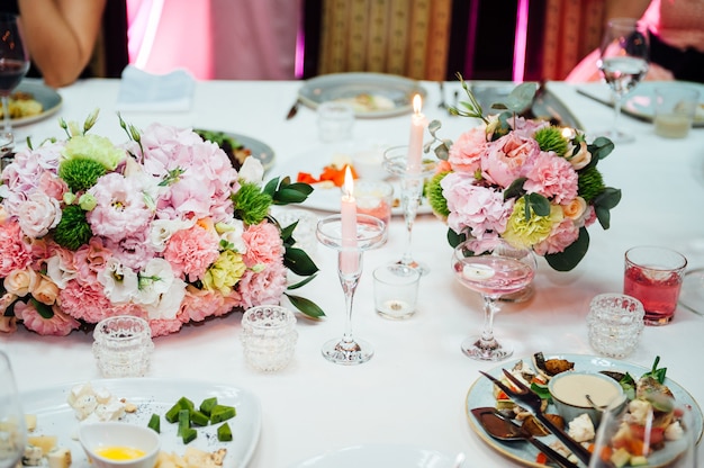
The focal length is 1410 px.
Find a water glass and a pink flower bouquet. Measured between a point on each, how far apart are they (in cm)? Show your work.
Water glass: pixel (655, 280), depth ≈ 176.2 cm
Pink flower bouquet: pixel (522, 182), depth ≈ 172.0 cm
Difference across the image ≈ 20.9 cm
Depth difference = 176.2 − 172.0 = 4.2 cm
Total distance = √(difference across the image² + depth difference²) = √(20.9² + 4.2²) = 21.3 cm
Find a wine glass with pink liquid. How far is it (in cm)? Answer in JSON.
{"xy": [492, 284], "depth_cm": 163.5}
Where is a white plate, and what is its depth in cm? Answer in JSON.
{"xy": [332, 192], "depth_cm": 211.0}
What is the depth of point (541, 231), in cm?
172.1
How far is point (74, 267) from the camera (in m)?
1.652
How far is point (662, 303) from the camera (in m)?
1.760
